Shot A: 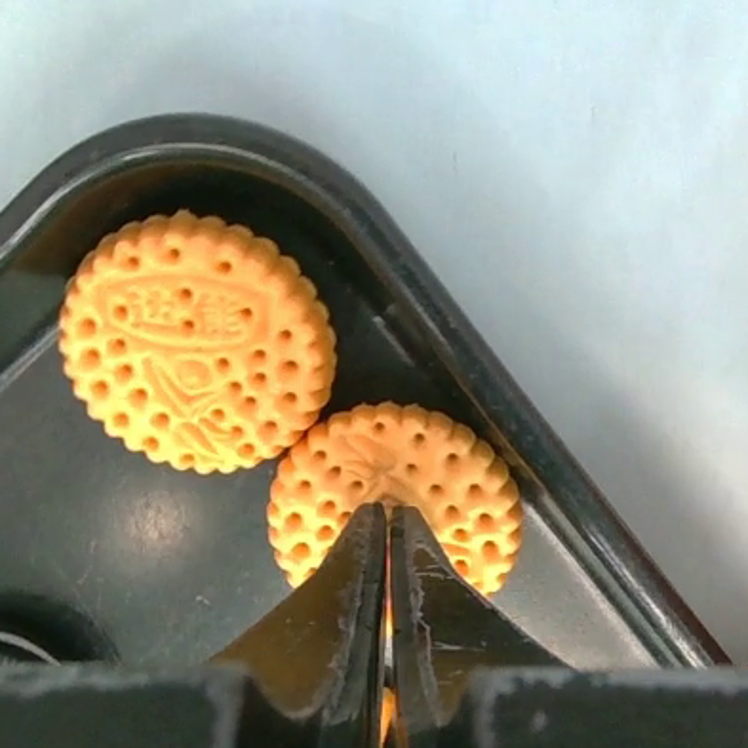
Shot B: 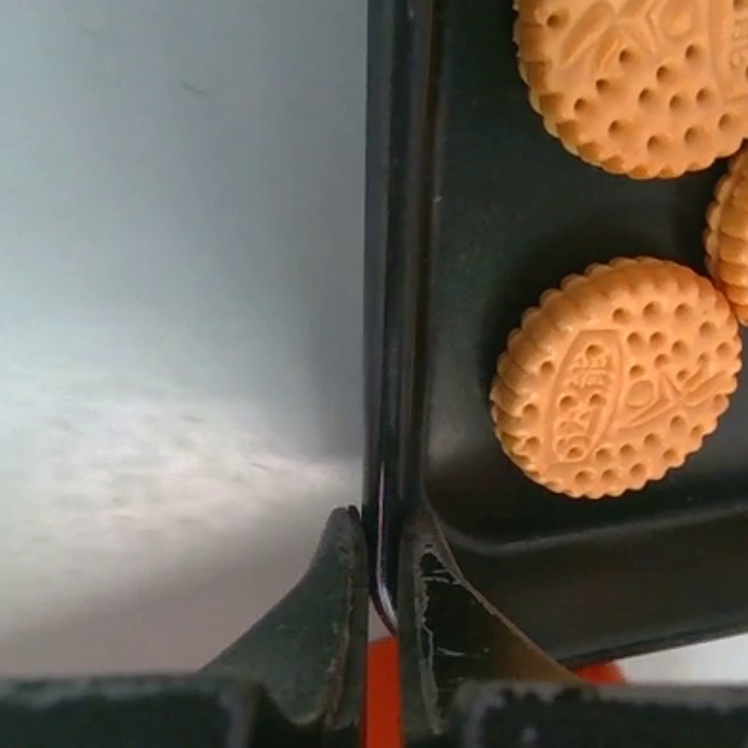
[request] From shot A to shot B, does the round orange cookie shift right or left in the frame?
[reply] right
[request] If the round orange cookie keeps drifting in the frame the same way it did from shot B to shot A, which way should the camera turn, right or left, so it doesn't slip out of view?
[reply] left
